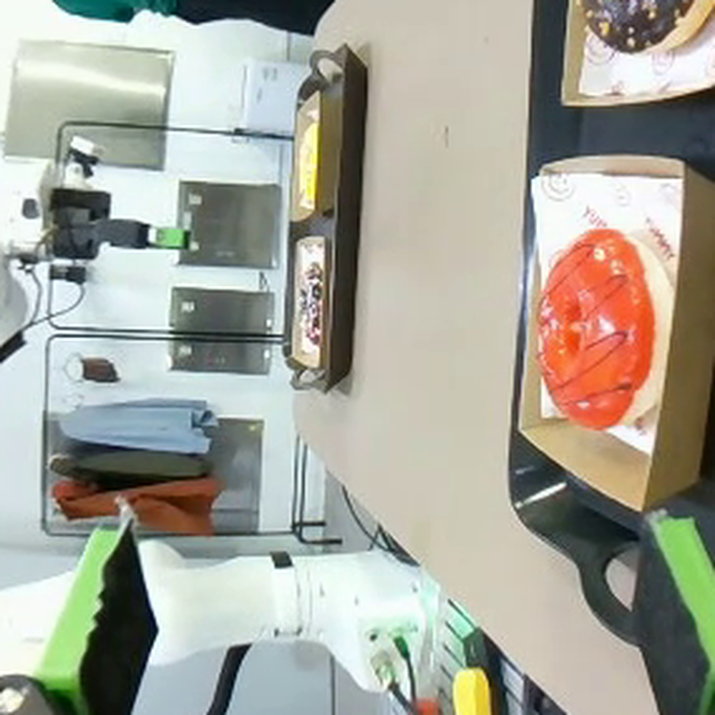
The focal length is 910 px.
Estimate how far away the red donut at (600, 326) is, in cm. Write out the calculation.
Actual span ≈ 8.9 cm
Edge pixels: (596, 230), (596, 429)
Apparent span = 429 - 230 = 199 px
Distance = focal length × actual span / apparent span = 910 × 8.9 / 199 = 40.7 cm
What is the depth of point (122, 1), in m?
2.935
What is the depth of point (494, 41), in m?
0.625
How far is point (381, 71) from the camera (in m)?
0.909
